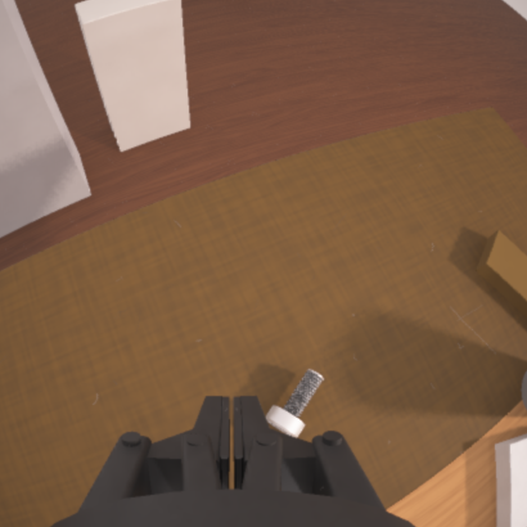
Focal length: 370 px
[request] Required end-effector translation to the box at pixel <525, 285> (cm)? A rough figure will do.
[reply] 32 centimeters right; 1 centimeter up; 22 centimeters forward
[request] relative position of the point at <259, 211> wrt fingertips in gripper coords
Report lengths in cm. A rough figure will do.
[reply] 3 centimeters right; 8 centimeters up; 27 centimeters forward
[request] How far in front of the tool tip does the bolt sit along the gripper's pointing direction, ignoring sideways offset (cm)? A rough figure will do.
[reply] 16 centimeters
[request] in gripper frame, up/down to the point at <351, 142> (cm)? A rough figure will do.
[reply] 17 centimeters up
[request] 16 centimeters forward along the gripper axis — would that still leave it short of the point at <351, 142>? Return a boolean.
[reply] true
